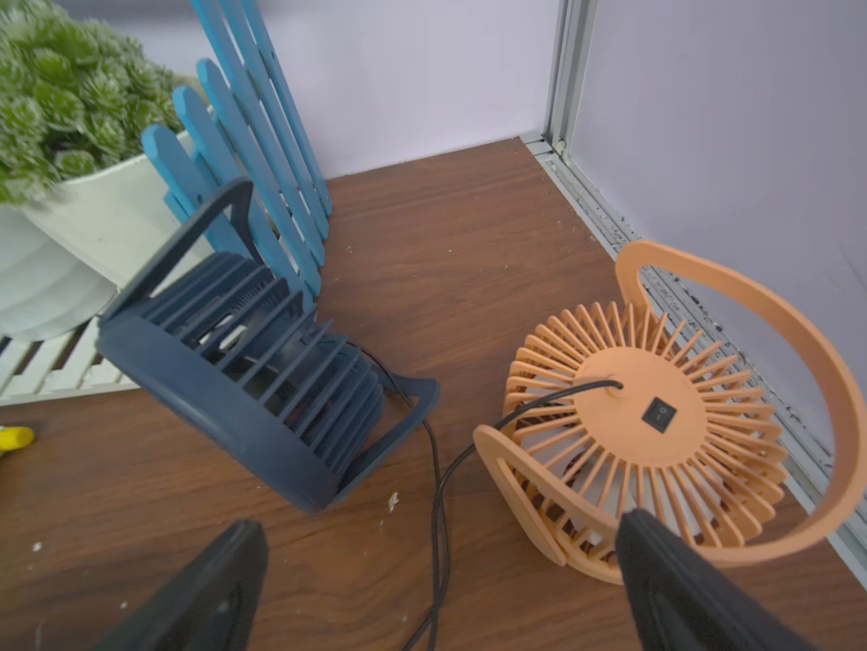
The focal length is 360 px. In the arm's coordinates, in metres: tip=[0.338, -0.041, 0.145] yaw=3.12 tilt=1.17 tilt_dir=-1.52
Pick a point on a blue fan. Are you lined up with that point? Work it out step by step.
Blue fan: at (257, 383)
Going straight down, the gripper lands at: (469, 596)
Gap right in the picture ~ -0.078 m
Gap up in the picture ~ 0.059 m
Picture right, in the arm's axes = (cos(yaw), sin(yaw)) = (cos(3.12), sin(3.12)) = (-1.000, 0.022)
Picture up, in the arm's axes = (-sin(yaw), cos(yaw)) = (-0.022, -1.000)
Move = gap right * picture right + gap up * picture up = -0.078 * (-1.000, 0.022) + 0.059 * (-0.022, -1.000) = (0.077, -0.061) m
Goal = tip + move = (0.338, -0.041) + (0.077, -0.061) = (0.415, -0.102) m
Length of the move = sqrt(0.077**2 + (-0.061)**2) = 0.098 m
Lined up (within 0.02 m)? 0.098 >= 0.02, so no
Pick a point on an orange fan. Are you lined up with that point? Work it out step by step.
Orange fan: at (642, 417)
Going straight down, the gripper lands at: (469, 596)
Gap right in the picture ~ 0.088 m
Gap up in the picture ~ 0.057 m
Picture right, in the arm's axes = (cos(yaw), sin(yaw)) = (cos(3.12), sin(3.12)) = (-1.000, 0.022)
Picture up, in the arm's axes = (-sin(yaw), cos(yaw)) = (-0.022, -1.000)
Move = gap right * picture right + gap up * picture up = 0.088 * (-1.000, 0.022) + 0.057 * (-0.022, -1.000) = (-0.089, -0.055) m
Goal = tip + move = (0.338, -0.041) + (-0.089, -0.055) = (0.249, -0.096) m
Length of the move = sqrt((-0.089)**2 + (-0.055)**2) = 0.105 m
Lined up (within 0.02 m)? 0.105 >= 0.02, so no
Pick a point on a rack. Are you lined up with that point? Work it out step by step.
Rack: at (252, 141)
Going straight down, the gripper lands at: (469, 596)
Gap right in the picture ~ -0.124 m
Gap up in the picture ~ 0.226 m
Picture right, in the arm's axes = (cos(yaw), sin(yaw)) = (cos(3.12), sin(3.12)) = (-1.000, 0.022)
Picture up, in the arm's axes = (-sin(yaw), cos(yaw)) = (-0.022, -1.000)
Move = gap right * picture right + gap up * picture up = -0.124 * (-1.000, 0.022) + 0.226 * (-0.022, -1.000) = (0.119, -0.229) m
Goal = tip + move = (0.338, -0.041) + (0.119, -0.229) = (0.457, -0.270) m
Length of the move = sqrt(0.119**2 + (-0.229)**2) = 0.258 m
Lined up (within 0.02 m)? 0.258 >= 0.02, so no
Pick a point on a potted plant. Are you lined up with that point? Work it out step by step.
Potted plant: at (4, 96)
Going straight down, the gripper lands at: (469, 596)
Gap right in the picture ~ -0.195 m
Gap up in the picture ~ 0.163 m
Picture right, in the arm's axes = (cos(yaw), sin(yaw)) = (cos(3.12), sin(3.12)) = (-1.000, 0.022)
Picture up, in the arm's axes = (-sin(yaw), cos(yaw)) = (-0.022, -1.000)
Move = gap right * picture right + gap up * picture up = -0.195 * (-1.000, 0.022) + 0.163 * (-0.022, -1.000) = (0.191, -0.167) m
Goal = tip + move = (0.338, -0.041) + (0.191, -0.167) = (0.529, -0.208) m
Length of the move = sqrt(0.191**2 + (-0.167)**2) = 0.254 m
Lined up (within 0.02 m)? 0.254 >= 0.02, so no
